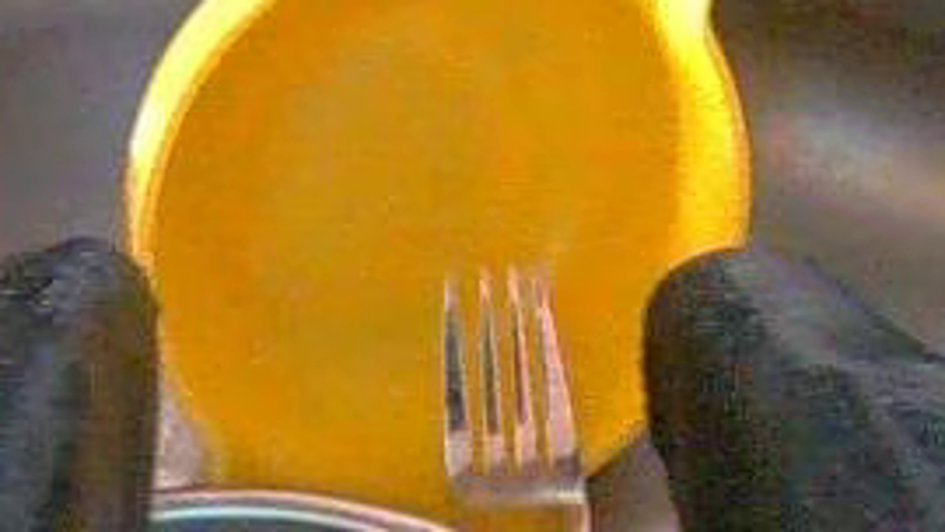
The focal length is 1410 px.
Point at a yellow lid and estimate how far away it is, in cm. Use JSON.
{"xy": [467, 75], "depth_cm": 23.5}
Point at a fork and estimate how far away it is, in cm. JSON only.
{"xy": [505, 393], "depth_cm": 24.7}
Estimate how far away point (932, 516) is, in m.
0.064
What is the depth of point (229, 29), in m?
0.215
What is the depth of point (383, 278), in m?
0.247
